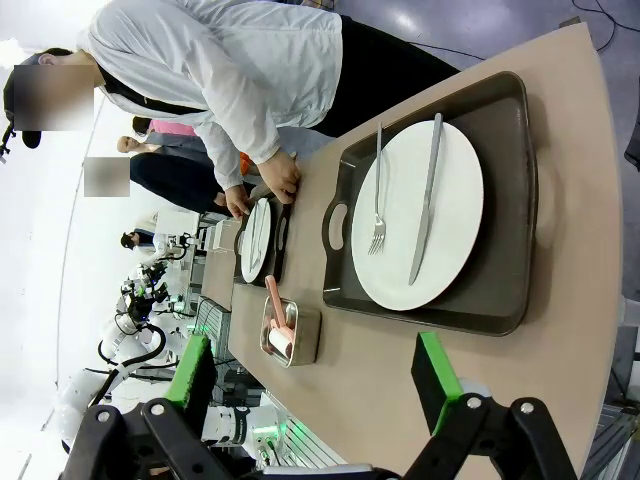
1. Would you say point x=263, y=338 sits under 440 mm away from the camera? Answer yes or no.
No
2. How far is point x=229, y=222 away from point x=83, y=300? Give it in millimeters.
3019
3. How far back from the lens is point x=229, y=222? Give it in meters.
2.200
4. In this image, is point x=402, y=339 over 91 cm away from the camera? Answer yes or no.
No
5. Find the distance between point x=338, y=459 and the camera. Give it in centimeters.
78.0
